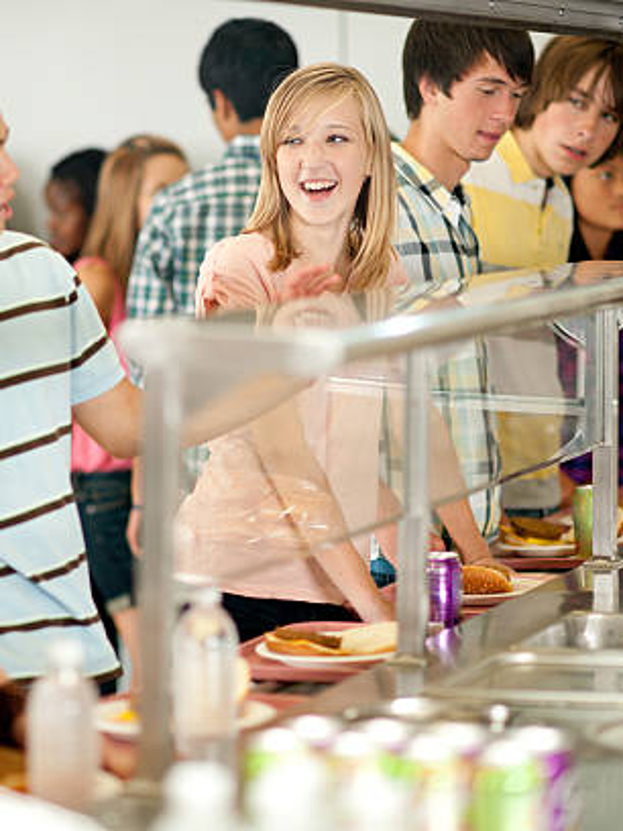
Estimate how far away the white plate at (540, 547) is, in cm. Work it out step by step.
Edge pixels: (497, 547), (574, 547)
Physical size ≈ 16.2 cm
Size in the image = 574 - 497 = 77 px
Focal length ≈ 1710 px
Depth = focal length · physical size / size in the image = 1710 · 16.2 / 77 = 359.8 cm
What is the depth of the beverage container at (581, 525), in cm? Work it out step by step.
Edge pixels: (581, 485), (583, 557)
Physical size ≈ 14.2 cm
Size in the image = √((583 - 581)² + (557 - 485)²) = 72 px
Depth = focal length · physical size / size in the image = 1710 · 14.2 / 72 = 337.2 cm
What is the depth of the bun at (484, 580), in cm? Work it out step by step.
Edge pixels: (462, 580), (512, 580)
Physical size ≈ 8.8 cm
Size in the image = 512 - 462 = 50 px
Depth = focal length · physical size / size in the image = 1710 · 8.8 / 50 = 301.0 cm
